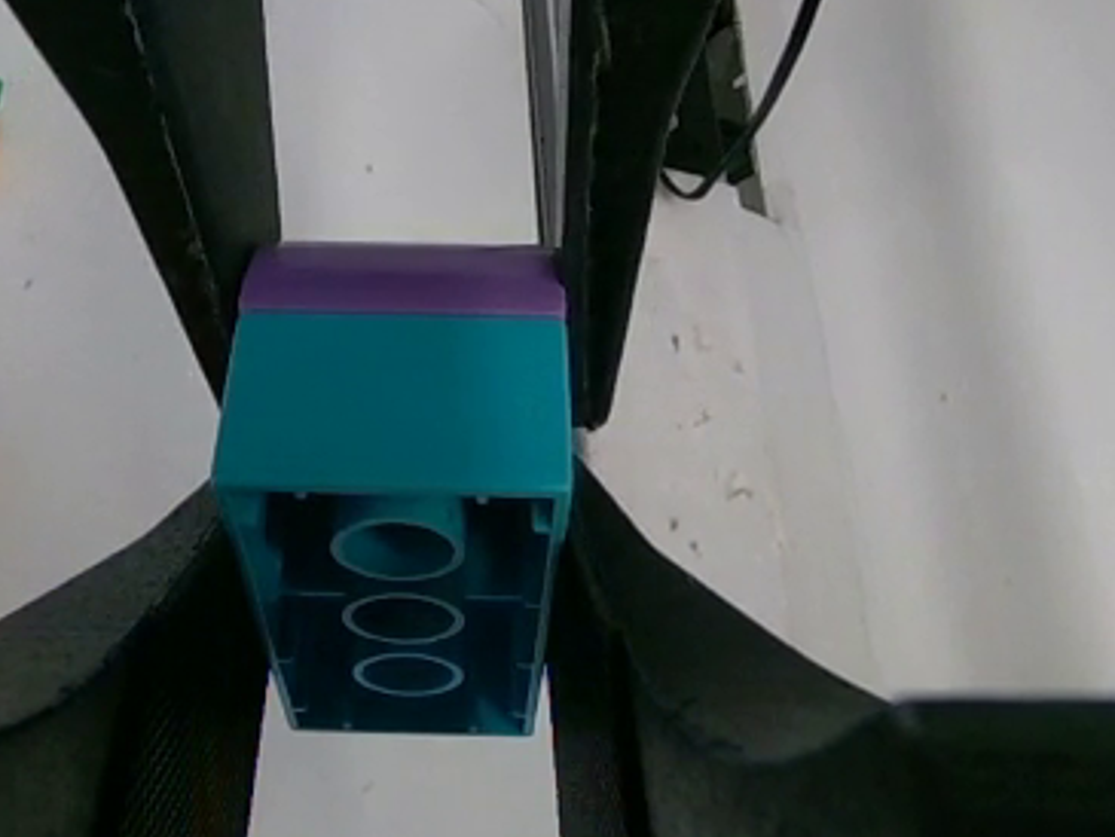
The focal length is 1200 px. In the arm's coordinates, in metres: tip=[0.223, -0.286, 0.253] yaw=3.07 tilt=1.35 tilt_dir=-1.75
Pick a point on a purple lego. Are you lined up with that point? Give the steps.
Purple lego: pixel (294, 276)
Where the gripper would land if lowered straight down: (409, 470)
Offset right in the image ~ -0.025 m
Offset up in the image ~ 0.005 m
Image right, in the arm's axes = (cos(yaw), sin(yaw)) = (cos(3.07), sin(3.07)) = (-0.997, 0.072)
Image up, in the arm's axes = (-sin(yaw), cos(yaw)) = (-0.072, -0.997)
Move = offset right * image right + offset up * image up = -0.025 * (-0.997, 0.072) + 0.005 * (-0.072, -0.997) = (0.025, -0.007) m
Goal = tip + move = (0.223, -0.286) + (0.025, -0.007) = (0.248, -0.293) m
Distance to move = sqrt(0.025**2 + (-0.007)**2) = 0.026 m
Lined up (within 0.02 m)? 0.026 >= 0.02, so no
